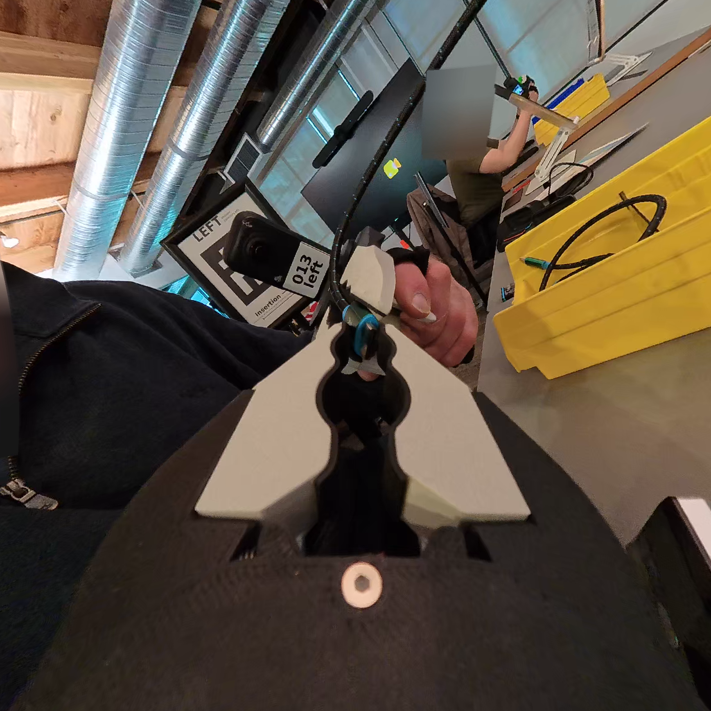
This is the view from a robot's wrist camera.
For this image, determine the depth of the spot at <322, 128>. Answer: The spot at <322, 128> sits about 4686 millimetres away.
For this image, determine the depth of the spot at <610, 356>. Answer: The spot at <610, 356> sits about 310 millimetres away.
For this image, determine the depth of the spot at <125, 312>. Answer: The spot at <125, 312> sits about 356 millimetres away.
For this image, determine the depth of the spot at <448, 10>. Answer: The spot at <448, 10> sits about 3704 millimetres away.
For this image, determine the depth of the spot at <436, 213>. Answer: The spot at <436, 213> sits about 1706 millimetres away.
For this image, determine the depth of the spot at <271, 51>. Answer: The spot at <271, 51> sits about 3688 millimetres away.
